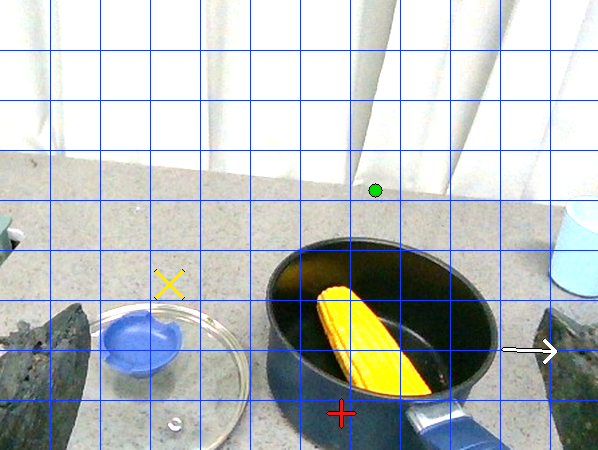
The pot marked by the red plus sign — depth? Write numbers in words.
Thirty-five centimetres.

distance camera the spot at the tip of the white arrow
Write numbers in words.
Ten centimetres.

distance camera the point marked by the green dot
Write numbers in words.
Seventy-three centimetres.

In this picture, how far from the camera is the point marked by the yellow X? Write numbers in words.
Fifty-three centimetres.

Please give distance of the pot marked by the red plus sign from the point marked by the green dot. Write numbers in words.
Forty-two centimetres.

